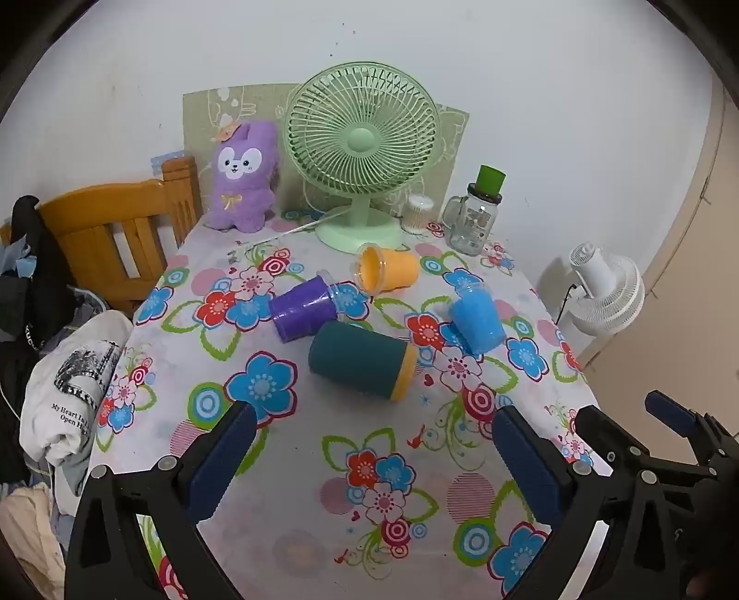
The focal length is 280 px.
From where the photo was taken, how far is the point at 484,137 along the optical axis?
0.502 metres

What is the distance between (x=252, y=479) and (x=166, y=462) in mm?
200

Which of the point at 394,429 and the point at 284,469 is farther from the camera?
the point at 394,429

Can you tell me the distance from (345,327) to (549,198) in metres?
0.702

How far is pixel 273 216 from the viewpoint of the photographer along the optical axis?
556mm

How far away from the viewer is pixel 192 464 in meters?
0.066

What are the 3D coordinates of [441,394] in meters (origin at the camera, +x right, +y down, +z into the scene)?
(0.084, 0.088, 0.326)

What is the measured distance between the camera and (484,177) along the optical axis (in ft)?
1.509

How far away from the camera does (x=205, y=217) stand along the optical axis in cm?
52.1

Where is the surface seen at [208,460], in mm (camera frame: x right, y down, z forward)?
(-51, 43, 70)

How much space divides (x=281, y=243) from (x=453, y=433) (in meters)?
0.421

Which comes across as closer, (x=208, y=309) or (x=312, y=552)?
(x=312, y=552)

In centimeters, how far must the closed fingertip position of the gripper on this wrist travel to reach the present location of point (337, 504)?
16.8

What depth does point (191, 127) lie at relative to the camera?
1.298ft

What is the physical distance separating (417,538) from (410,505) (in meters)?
0.036

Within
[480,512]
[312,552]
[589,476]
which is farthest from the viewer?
[480,512]

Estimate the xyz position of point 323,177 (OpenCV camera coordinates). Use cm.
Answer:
(-7.1, -21.1, 37.6)

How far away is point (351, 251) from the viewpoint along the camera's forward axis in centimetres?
49.7

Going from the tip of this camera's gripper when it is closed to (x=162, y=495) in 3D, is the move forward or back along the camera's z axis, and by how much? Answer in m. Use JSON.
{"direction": "back", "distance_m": 0.081}

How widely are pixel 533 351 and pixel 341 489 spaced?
351mm

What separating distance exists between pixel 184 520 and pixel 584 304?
3.062 feet

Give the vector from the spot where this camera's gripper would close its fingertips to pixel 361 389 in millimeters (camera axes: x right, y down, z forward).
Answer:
(-10, 37, 162)

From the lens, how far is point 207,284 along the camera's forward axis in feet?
1.273

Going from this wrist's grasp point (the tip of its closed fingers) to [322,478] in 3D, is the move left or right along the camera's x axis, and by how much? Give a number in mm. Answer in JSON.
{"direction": "left", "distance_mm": 47}

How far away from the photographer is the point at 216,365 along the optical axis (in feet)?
0.990

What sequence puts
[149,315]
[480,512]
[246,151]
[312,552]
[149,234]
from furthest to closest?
[149,234] > [246,151] > [149,315] > [480,512] > [312,552]

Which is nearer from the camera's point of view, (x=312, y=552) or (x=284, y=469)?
(x=312, y=552)
